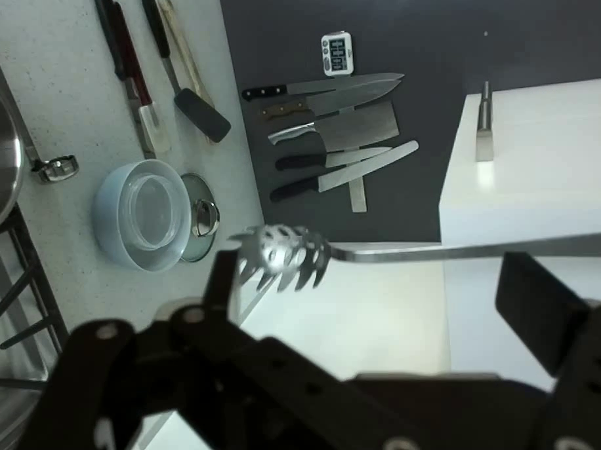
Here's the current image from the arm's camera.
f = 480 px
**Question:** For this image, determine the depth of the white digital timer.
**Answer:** ~103.1 centimeters

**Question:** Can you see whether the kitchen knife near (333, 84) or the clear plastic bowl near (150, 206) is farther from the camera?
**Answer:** the kitchen knife

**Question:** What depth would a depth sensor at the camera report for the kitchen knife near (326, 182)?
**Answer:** ~113.5 centimeters

